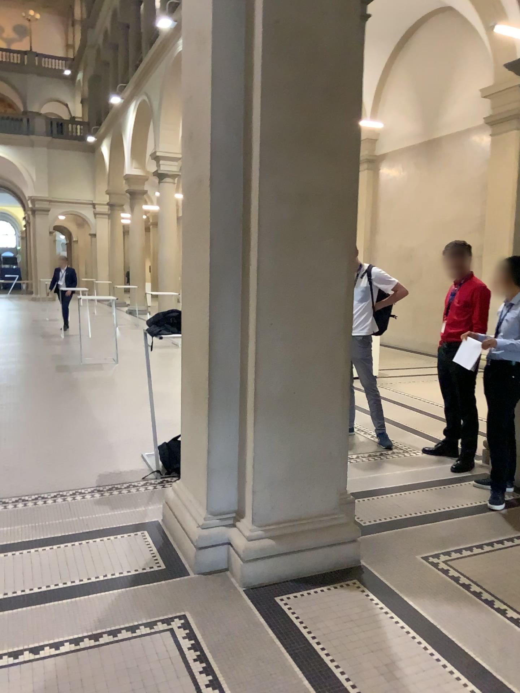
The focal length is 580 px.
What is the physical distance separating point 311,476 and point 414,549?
0.79 meters

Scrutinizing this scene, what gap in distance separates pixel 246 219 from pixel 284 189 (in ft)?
0.79

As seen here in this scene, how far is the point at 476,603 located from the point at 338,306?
163 centimetres

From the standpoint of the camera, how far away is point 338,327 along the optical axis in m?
3.20

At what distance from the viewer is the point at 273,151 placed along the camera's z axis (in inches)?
111

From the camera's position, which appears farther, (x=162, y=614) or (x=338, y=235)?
(x=338, y=235)

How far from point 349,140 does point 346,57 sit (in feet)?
1.38

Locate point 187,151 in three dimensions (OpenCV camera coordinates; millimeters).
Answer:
(-402, -1046, 3221)

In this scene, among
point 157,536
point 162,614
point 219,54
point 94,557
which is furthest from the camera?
point 157,536

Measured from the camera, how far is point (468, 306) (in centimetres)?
464

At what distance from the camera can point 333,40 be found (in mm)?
2904

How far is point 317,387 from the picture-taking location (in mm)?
3066

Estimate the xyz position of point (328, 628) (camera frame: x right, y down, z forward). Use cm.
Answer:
(31, 129, 257)

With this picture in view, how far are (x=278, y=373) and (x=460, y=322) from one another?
2.33m

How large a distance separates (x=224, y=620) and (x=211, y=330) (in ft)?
4.68

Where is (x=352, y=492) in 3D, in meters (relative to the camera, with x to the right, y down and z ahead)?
(0.67, 1.11, 4.15)

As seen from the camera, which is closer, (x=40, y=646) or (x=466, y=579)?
(x=40, y=646)

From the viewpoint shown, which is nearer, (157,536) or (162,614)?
(162,614)

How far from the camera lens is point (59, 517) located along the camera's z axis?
12.0ft

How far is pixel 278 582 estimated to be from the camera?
2949 millimetres

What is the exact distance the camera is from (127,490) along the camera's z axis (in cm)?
412

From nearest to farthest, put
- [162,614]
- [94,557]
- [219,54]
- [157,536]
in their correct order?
[162,614] → [219,54] → [94,557] → [157,536]

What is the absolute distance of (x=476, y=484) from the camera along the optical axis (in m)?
4.31
